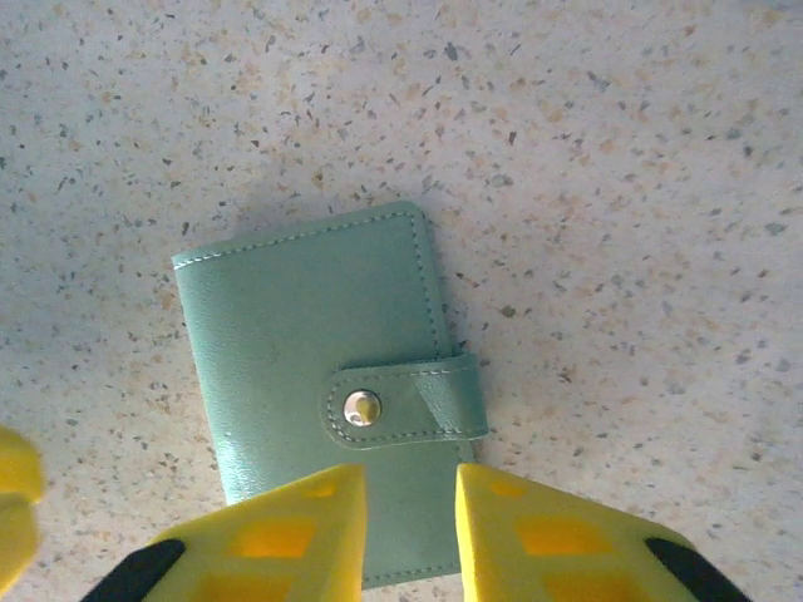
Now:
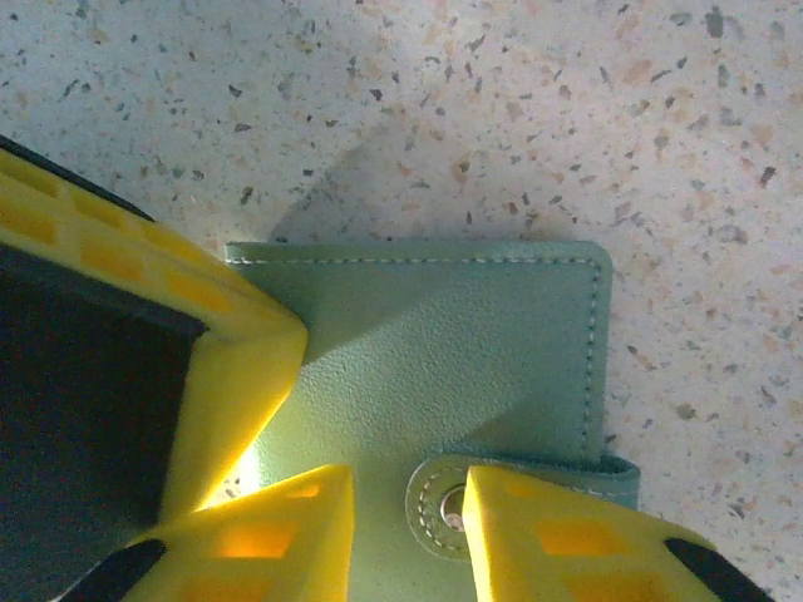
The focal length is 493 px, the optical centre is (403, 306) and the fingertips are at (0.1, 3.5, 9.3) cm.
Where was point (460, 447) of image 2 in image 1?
[349, 363]
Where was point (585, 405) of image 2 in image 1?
[429, 312]
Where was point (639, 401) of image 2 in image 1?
[475, 312]
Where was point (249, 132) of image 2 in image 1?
[180, 186]
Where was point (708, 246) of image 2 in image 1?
[488, 192]
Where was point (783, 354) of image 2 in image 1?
[559, 254]
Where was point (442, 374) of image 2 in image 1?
[324, 314]
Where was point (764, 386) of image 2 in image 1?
[555, 280]
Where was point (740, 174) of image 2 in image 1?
[495, 140]
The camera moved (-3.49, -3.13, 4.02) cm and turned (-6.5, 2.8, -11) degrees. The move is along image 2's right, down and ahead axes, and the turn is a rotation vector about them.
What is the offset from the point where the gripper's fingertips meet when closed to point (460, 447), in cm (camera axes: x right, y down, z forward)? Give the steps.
In image 1: (349, 363)
Lens distortion: small
Corrected for the turn = (349, 363) rotated by (6.5, -2.8, 11) degrees = (320, 294)
Disparity in y = 294 − 447 = -153 px
Pixels from centre = 294 − 306 = -12 px
Depth = (focal length × move down − pixels from centre × move ahead) ÷ disparity = (493 × (-3.13) − (-12) × 4.02) ÷ (-153) = (-1543.09 − (-48.24)) ÷ (-153) = -1494.85 ÷ (-153) = 9.8 cm
Right of the camera = (x − centre x) × depth ÷ focal length = (460 − 403) × 9.8 ÷ 493 = 1.1 cm
Down from the camera = (y − centre y) × depth ÷ focal length = (447 − 306) × 9.8 ÷ 493 = 2.8 cm
From the fingertips = (right, down, depth) − fingertips = (1.1, 2.8, 9.8) − (0.1, 3.5, 9.3) = (1.0, -0.7, 0.5) cm
Between the fingers? maybe
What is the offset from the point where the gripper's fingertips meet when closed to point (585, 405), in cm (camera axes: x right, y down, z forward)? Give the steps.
In image 1: (429, 312)
Lens distortion: small
Corrected for the turn = (429, 312) rotated by (6.5, -2.8, 11) degrees = (409, 259)
Disparity in x = 409 − 585 = -176 px
Pixels from centre = 409 − 403 = 6 px
Depth = (focal length × move right − pixels from centre × move ahead) ÷ disparity = (493 × (-3.49) − 6 × 4.02) ÷ (-176) = (-1720.57 − 24.12) ÷ (-176) = -1744.69 ÷ (-176) = 9.9 cm
Right of the camera = (x − centre x) × depth ÷ focal length = (585 − 403) × 9.9 ÷ 493 = 3.7 cm
Down from the camera = (y − centre y) × depth ÷ focal length = (405 − 306) × 9.9 ÷ 493 = 2.0 cm
From the fingertips = (right, down, depth) − fingertips = (3.7, 2.0, 9.9) − (0.1, 3.5, 9.3) = (3.6, -1.5, 0.6) cm
Between the fingers? maybe
